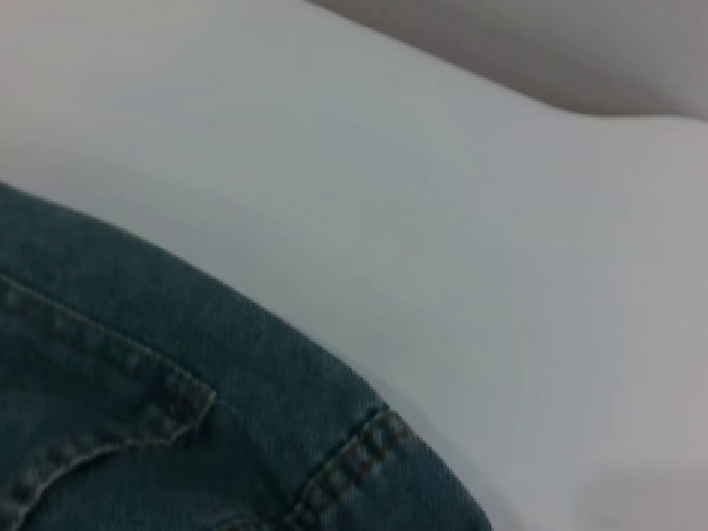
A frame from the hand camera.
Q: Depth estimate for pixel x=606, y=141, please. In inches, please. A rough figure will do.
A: 14
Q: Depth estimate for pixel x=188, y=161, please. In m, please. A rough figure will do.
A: 0.34
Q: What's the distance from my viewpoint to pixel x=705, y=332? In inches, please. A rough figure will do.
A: 13
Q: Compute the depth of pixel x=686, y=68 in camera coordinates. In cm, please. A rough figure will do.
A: 35
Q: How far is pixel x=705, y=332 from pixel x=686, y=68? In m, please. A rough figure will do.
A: 0.10
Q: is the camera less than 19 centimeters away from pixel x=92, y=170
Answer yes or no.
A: No.
